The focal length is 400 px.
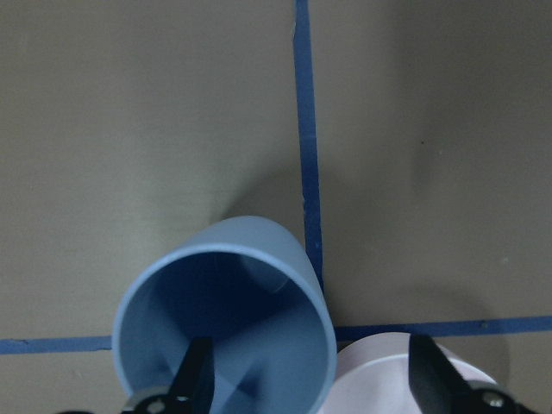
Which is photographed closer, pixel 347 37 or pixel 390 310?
pixel 347 37

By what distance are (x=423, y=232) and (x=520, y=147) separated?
0.250 feet

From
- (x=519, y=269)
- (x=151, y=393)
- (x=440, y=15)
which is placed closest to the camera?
(x=151, y=393)

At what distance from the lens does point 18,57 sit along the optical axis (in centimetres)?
24.1

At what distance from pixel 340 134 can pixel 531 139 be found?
115 millimetres

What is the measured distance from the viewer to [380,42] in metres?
0.231

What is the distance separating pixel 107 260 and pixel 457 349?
243mm

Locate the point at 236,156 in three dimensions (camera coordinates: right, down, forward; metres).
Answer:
(-0.029, -0.030, 0.250)

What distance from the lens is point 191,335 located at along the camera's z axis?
213 mm

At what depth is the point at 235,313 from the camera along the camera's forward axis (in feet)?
0.826

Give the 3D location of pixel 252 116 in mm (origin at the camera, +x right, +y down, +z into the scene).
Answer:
(-19, -54, 244)

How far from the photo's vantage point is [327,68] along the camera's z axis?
0.236m

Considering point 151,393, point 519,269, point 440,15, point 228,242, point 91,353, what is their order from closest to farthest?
point 151,393, point 228,242, point 440,15, point 519,269, point 91,353

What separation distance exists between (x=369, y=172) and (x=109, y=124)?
0.533 ft

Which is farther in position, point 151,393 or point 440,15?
point 440,15

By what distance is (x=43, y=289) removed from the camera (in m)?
0.274

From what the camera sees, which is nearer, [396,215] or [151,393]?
[151,393]

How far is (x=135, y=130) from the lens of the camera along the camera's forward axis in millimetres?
249

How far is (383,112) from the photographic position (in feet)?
0.788

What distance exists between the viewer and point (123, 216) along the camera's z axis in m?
0.261

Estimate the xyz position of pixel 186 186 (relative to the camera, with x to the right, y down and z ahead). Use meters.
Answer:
(-0.061, -0.012, 0.255)

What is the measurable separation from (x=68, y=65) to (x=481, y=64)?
243 millimetres

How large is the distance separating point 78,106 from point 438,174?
0.225 meters
